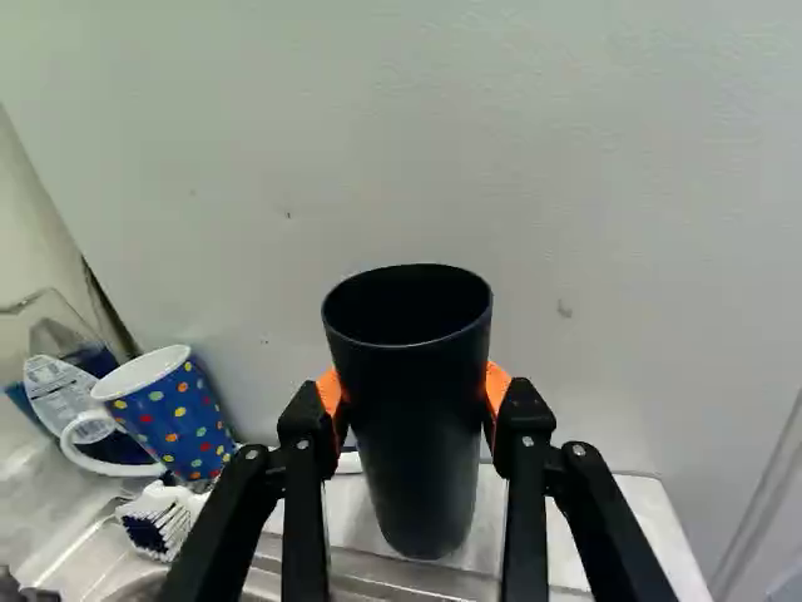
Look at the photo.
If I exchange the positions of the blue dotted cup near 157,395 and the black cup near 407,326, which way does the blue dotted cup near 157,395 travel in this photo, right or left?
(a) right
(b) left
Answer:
a
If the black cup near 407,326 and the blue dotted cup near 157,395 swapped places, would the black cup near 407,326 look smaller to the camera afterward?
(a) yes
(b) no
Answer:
a
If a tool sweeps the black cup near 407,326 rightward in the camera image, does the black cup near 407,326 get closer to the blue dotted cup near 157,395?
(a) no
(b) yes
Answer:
a
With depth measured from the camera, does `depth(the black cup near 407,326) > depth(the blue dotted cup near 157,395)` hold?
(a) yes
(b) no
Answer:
b
